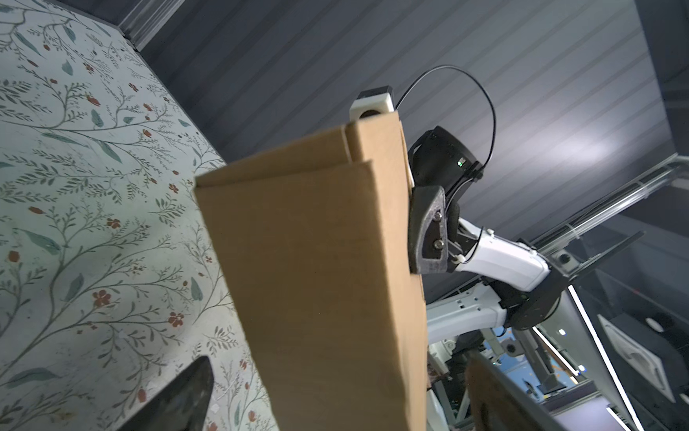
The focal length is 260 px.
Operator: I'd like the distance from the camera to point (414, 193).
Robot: 20.6cm
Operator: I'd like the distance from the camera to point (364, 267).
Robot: 6.8cm
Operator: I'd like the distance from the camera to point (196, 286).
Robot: 35.2cm
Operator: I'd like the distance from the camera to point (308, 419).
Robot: 9.4cm
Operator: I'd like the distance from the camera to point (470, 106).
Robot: 65.1cm
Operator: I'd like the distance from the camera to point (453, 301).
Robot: 48.2cm
